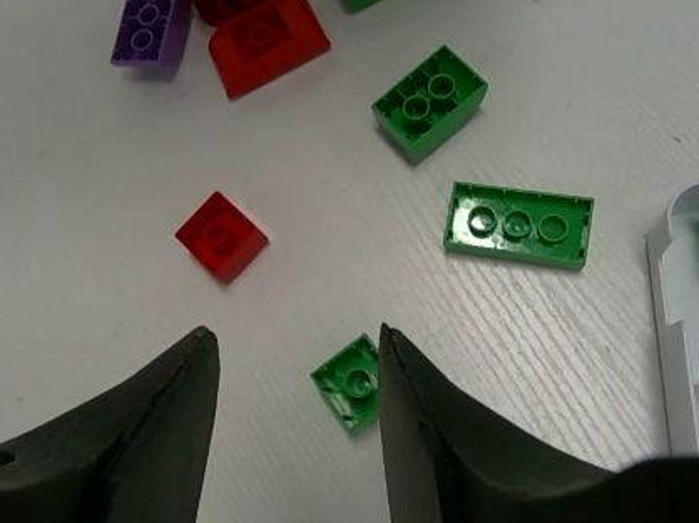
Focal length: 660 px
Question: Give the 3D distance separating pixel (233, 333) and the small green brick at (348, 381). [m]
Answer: 0.070

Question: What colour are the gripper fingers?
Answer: The gripper fingers are black.

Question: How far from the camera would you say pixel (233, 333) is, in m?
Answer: 0.329

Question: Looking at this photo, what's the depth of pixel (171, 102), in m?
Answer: 0.374

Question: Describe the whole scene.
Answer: Several toy building bricks lie scattered upside down on a pale surface, seen from above. Two dark gripper fingers reach in from the bottom, and part of a light-coloured plastic object shows at the right edge.

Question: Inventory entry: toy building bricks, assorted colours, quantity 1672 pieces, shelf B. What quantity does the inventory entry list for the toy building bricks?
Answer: 1672 pieces

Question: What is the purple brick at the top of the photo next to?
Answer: The purple brick is next to the red bricks at the top.

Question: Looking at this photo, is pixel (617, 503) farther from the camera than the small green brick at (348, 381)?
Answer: no

